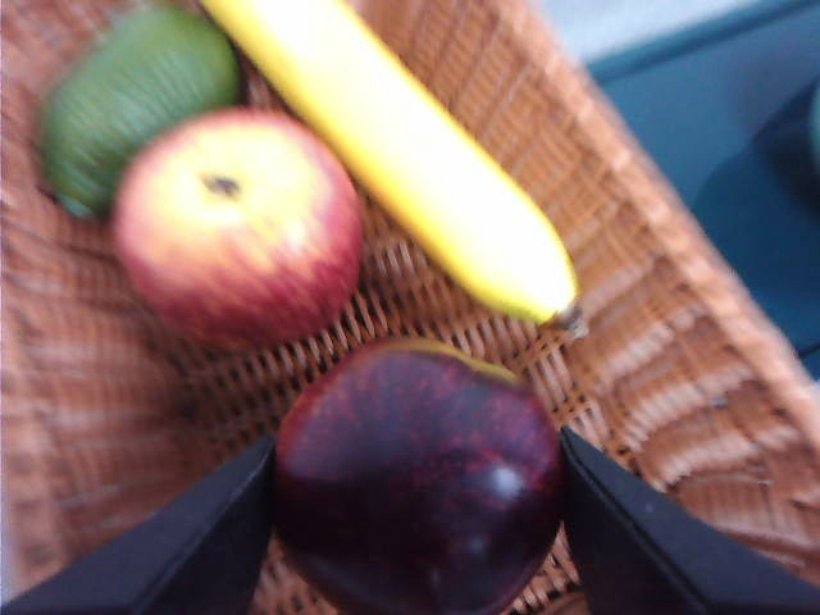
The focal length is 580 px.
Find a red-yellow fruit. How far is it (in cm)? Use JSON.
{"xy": [237, 224], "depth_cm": 15.3}
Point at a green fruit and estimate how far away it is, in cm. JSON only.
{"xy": [135, 96], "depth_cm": 18.8}
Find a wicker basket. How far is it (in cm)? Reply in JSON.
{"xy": [641, 322], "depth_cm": 18.1}
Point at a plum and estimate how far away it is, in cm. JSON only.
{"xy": [417, 481], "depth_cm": 9.3}
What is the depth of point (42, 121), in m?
0.200
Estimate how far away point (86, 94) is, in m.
0.189
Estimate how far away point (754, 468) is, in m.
0.160
